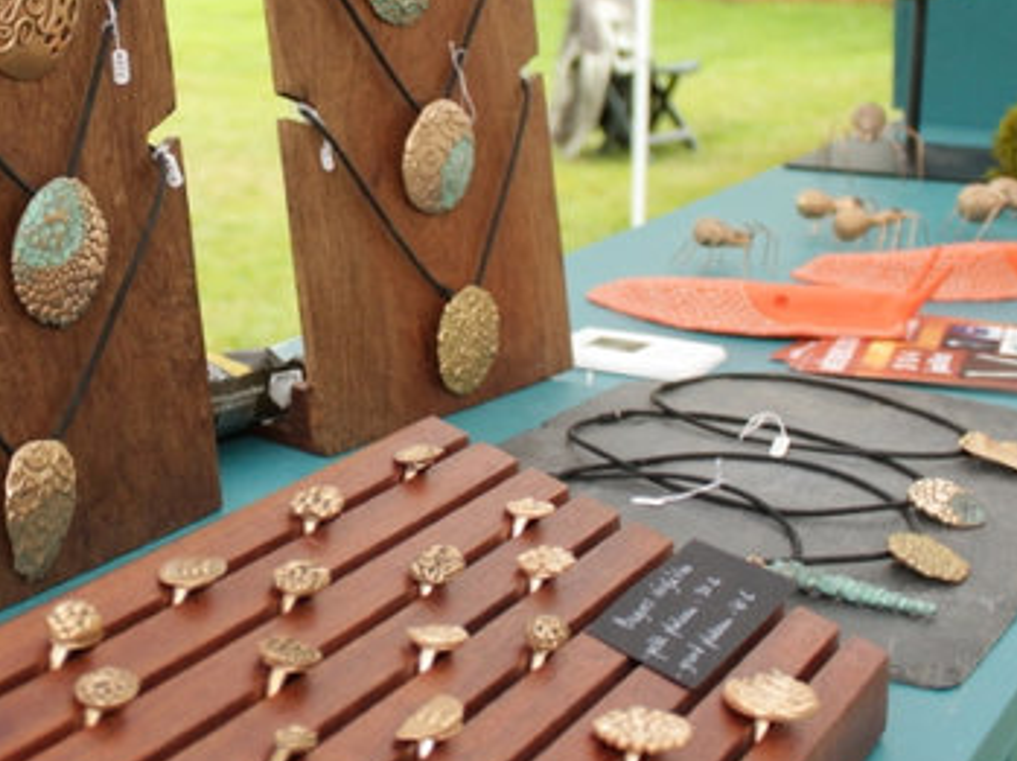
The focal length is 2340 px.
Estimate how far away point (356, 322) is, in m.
1.261
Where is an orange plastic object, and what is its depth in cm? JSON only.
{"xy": [977, 263], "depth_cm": 169.9}
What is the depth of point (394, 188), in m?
1.277
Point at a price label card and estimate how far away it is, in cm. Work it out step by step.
Location: (692, 613)
Edges: (607, 642), (785, 581)
Size in pixels = √((785 - 607)² + (642 - 581)²) = 188 px
Actual size ≈ 7.5 cm
Depth = focal length · actual size / size in pixels = 2340 · 7.5 / 188 = 93.4 cm
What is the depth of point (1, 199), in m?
1.045
